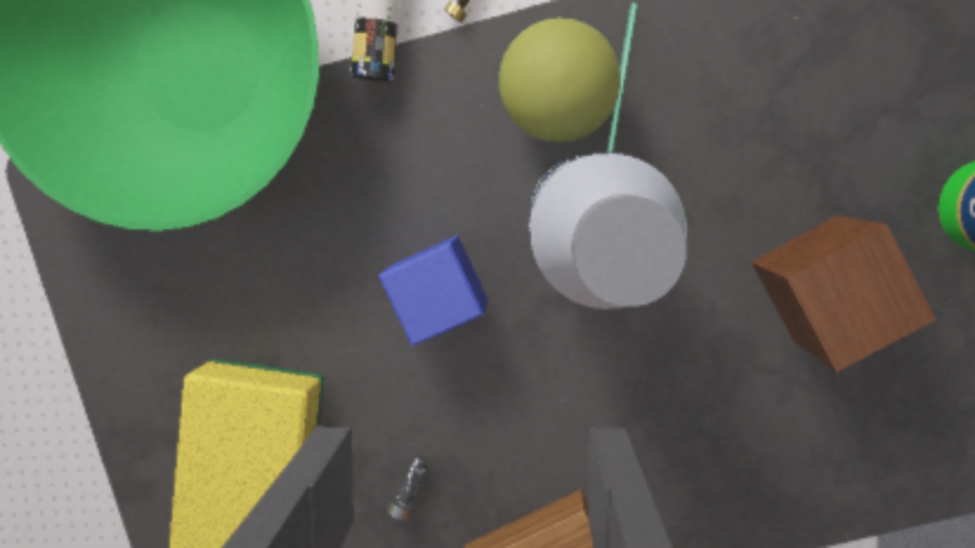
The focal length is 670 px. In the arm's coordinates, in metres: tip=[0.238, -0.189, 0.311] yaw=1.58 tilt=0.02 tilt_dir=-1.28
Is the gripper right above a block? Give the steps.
Block: pixel (435, 291)
Spot straight below the gripper: (508, 282)
Gap right in the picture ≈ -0.034 m
Gap up in the picture ≈ 0.002 m
Picture right, in the arm's axes = (cos(yaw), sin(yaw)) = (cos(1.58), sin(1.58)) = (-0.009, 1.000)
Picture up, in the arm's axes = (-sin(yaw), cos(yaw)) = (-1.000, -0.009)
Move = gap right * picture right + gap up * picture up = -0.034 * (-0.009, 1.000) + 0.002 * (-1.000, -0.009) = (-0.002, -0.034) m
Target = tip + move = (0.238, -0.189) + (-0.002, -0.034) = (0.236, -0.223) m
Length of the move = sqrt((-0.002)^2 + (-0.034)^2) = 0.034 m
Lined up (within 0.02 m)? 0.034 >= 0.02, so no
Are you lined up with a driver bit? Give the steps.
Driver bit: pixel (624, 62)
Spot straight below the gripper: (508, 282)
Gap right in the picture ≈ 0.058 m
Gap up in the picture ≈ 0.113 m
Picture right, in the arm's axes = (cos(yaw), sin(yaw)) = (cos(1.58), sin(1.58)) = (-0.009, 1.000)
Picture up, in the arm's axes = (-sin(yaw), cos(yaw)) = (-1.000, -0.009)
Move = gap right * picture right + gap up * picture up = 0.058 * (-0.009, 1.000) + 0.113 * (-1.000, -0.009) = (-0.114, 0.057) m
Target = tip + move = (0.238, -0.189) + (-0.114, 0.057) = (0.124, -0.132) m
Length of the move = sqrt((-0.114)^2 + 0.057^2) = 0.127 m
Lined up (within 0.02 m)? 0.127 >= 0.02, so no
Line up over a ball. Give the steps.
Ball: pixel (560, 79)
Spot straight below the gripper: (508, 282)
Gap right in the picture ≈ 0.024 m
Gap up in the picture ≈ 0.099 m
Picture right, in the arm's axes = (cos(yaw), sin(yaw)) = (cos(1.58), sin(1.58)) = (-0.009, 1.000)
Picture up, in the arm's axes = (-sin(yaw), cos(yaw)) = (-1.000, -0.009)
Move = gap right * picture right + gap up * picture up = 0.024 * (-0.009, 1.000) + 0.099 * (-1.000, -0.009) = (-0.099, 0.023) m
Target = tip + move = (0.238, -0.189) + (-0.099, 0.023) = (0.139, -0.166) m
Length of the move = sqrt((-0.099)^2 + 0.023^2) = 0.102 m
Lined up already (within 0.02 m)? 0.102 >= 0.02, so no
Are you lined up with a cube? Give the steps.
Cube: pixel (843, 291)
Spot straight below the gripper: (508, 282)
Gap right in the picture ≈ 0.151 m
Gap up in the picture ≈ 0.006 m
Picture right, in the arm's axes = (cos(yaw), sin(yaw)) = (cos(1.58), sin(1.58)) = (-0.009, 1.000)
Picture up, in the arm's axes = (-sin(yaw), cos(yaw)) = (-1.000, -0.009)
Move = gap right * picture right + gap up * picture up = 0.151 * (-0.009, 1.000) + 0.006 * (-1.000, -0.009) = (-0.007, 0.151) m
Target = tip + move = (0.238, -0.189) + (-0.007, 0.151) = (0.231, -0.038) m
Length of the move = sqrt((-0.007)^2 + 0.151^2) = 0.151 m
Lined up (within 0.02 m)? 0.151 >= 0.02, so no
